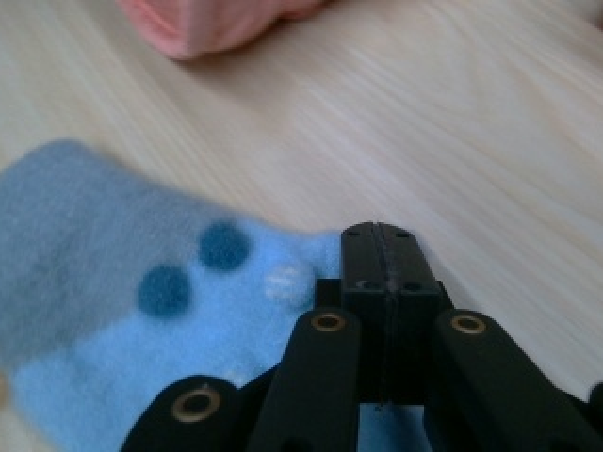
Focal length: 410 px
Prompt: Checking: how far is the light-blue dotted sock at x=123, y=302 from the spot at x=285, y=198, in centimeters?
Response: About 5.3 centimeters, straight-line.

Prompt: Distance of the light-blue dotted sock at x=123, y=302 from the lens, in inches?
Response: The depth is 3.8 inches.

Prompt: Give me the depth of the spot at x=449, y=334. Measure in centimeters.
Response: It's 6.5 centimeters away.

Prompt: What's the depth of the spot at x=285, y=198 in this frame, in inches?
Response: Close to 5.0 inches.

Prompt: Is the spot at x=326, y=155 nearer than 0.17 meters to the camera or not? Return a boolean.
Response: true

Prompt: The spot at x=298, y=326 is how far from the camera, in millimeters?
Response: Estimated at 69 millimeters.

